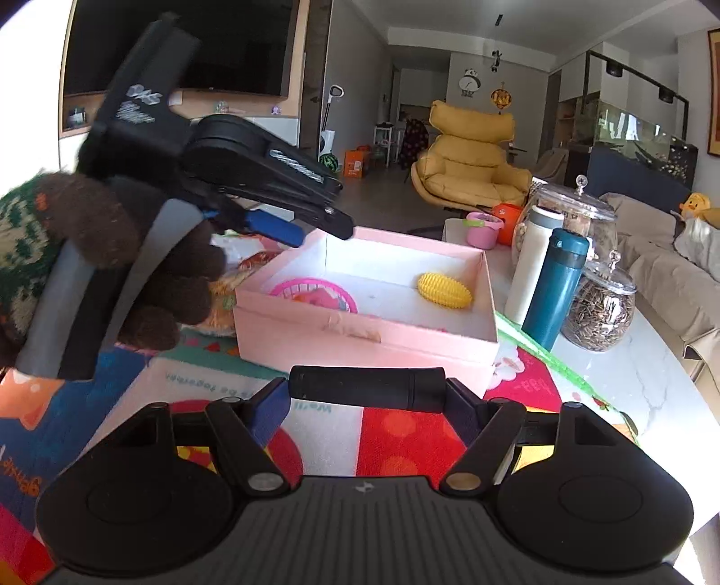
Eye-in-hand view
Find the distance between the spot at pixel (190, 100) and the camera. Measure in centimetres. Answer: 121
Find the distance between the spot at pixel (292, 43) and the camera. Measure in centimetres. Answer: 170
Find the distance between the spot at pixel (95, 378) and the camera. Measure in centimetres. Answer: 22
Find the distance between the spot at pixel (537, 129) and the camera. Measure in centimetres. Answer: 426
Find the distance between the spot at pixel (399, 196) and the camera. Measure in centimetres. Answer: 332
Find the distance between the spot at pixel (542, 125) and the camera. Measure in centimetres. Answer: 419
What depth does the camera see the spot at pixel (437, 164) at (centimetres)? Answer: 185
how far away is the spot at pixel (292, 43) from the spot at pixel (542, 125)
Measure in centimetres. Answer: 425
